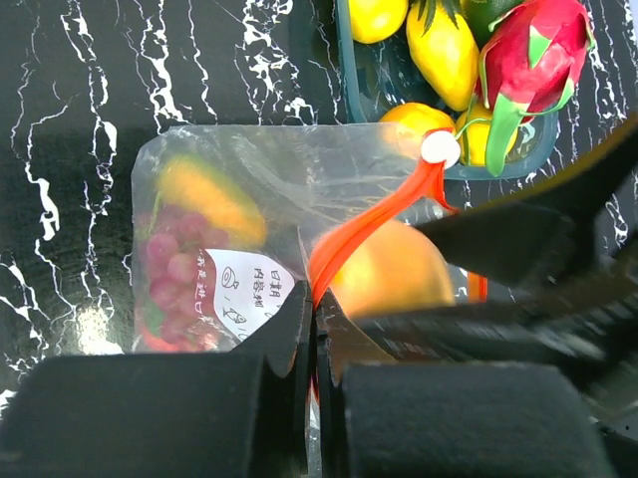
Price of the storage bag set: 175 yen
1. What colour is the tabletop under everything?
The tabletop is black with white marble-like veins.
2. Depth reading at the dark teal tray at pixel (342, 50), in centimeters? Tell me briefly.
Around 34.3 cm.
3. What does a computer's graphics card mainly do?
A graphics card mainly processes and produces the images shown on the screen.
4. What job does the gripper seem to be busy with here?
Handling a bag of fruit
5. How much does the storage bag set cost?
The storage bag set costs 175 yen.
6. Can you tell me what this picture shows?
A dark gripper reaches over a clear plastic bag with fruit-like items inside, next to a bin holding more colourful fruit, on a marbled surface.
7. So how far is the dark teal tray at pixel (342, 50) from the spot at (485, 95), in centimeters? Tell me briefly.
roughly 14.9 cm
